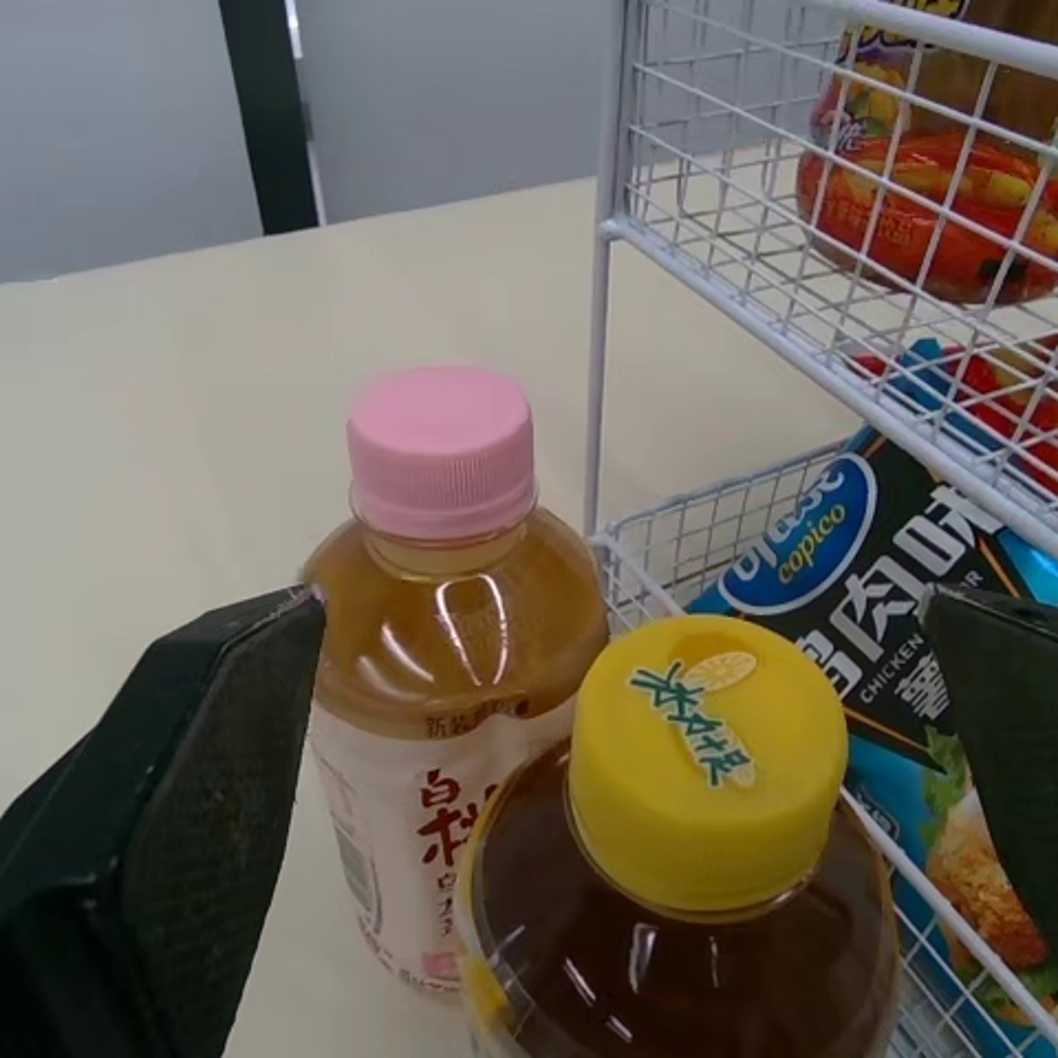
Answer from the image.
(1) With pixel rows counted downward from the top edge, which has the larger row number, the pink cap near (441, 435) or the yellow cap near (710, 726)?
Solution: the yellow cap
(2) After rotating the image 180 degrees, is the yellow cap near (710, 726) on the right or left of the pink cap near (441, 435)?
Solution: left
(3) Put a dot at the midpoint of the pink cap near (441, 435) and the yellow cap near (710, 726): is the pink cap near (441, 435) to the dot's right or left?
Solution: left
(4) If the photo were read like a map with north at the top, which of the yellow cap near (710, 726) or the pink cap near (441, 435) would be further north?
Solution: the pink cap
